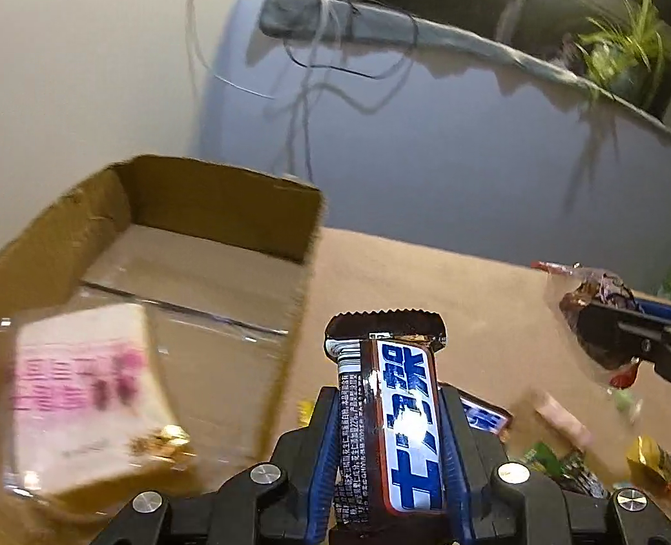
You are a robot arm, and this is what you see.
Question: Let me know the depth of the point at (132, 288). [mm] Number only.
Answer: 239

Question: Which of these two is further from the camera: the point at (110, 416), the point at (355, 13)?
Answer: point at (355, 13)

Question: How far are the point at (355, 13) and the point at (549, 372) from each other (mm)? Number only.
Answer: 587

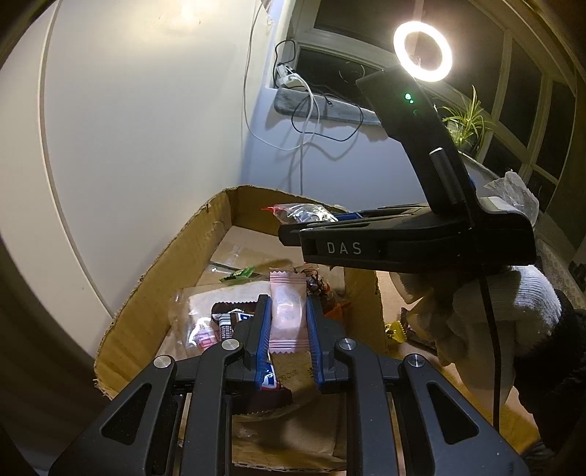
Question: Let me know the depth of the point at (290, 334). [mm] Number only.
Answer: 107

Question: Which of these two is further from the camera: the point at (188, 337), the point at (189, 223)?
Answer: point at (189, 223)

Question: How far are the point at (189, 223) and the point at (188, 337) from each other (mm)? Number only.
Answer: 103

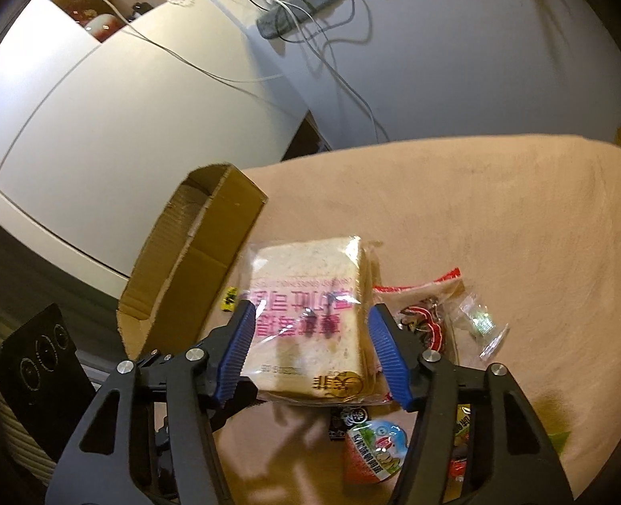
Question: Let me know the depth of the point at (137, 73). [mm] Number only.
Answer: 274

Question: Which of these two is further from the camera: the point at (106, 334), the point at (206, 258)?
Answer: point at (106, 334)

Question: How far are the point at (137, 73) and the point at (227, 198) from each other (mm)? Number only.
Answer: 355

